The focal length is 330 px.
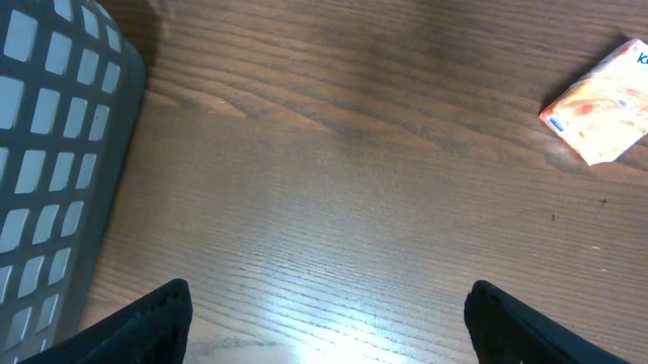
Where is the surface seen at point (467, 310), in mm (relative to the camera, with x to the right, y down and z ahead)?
(41, 38, 96)

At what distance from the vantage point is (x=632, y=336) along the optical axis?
0.248 meters

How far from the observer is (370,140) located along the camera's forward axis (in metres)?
0.270

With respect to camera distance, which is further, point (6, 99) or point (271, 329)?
point (271, 329)

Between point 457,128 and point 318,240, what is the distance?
0.144 m

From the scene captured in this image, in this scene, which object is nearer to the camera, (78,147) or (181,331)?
(181,331)

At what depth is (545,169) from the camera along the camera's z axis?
0.836 ft

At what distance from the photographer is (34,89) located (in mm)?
180

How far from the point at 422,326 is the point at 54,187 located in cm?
28.5

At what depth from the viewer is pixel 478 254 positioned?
0.261 metres

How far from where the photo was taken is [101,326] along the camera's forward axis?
6.7 cm

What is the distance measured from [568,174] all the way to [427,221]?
0.373ft

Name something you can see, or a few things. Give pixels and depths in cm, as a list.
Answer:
- small orange box [602, 101]: 22.6 cm

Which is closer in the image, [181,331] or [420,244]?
[181,331]

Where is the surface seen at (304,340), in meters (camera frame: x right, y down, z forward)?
(-0.019, 0.133, 0.277)

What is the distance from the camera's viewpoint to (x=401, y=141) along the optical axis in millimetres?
267

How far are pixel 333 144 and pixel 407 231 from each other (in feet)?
0.306

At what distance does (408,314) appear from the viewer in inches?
10.52
